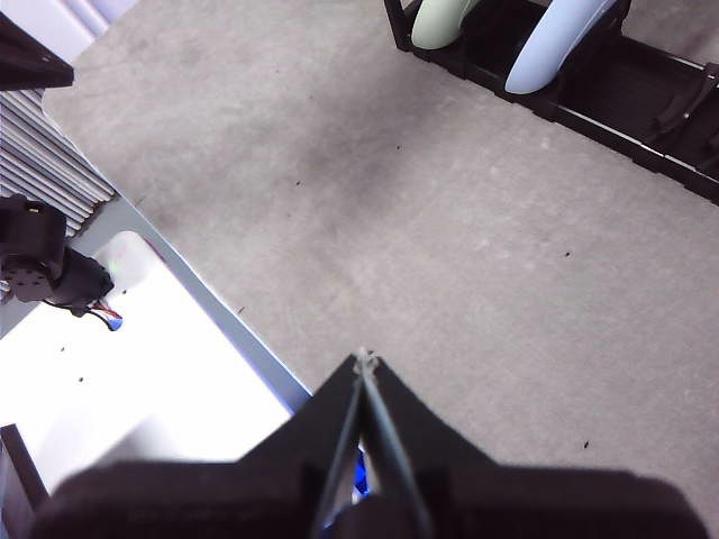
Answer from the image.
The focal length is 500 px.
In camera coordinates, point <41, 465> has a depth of 0.522 m.
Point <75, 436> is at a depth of 0.525 m.
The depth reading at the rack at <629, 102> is 0.501 m.
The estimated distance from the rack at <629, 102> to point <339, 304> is 0.349 m.
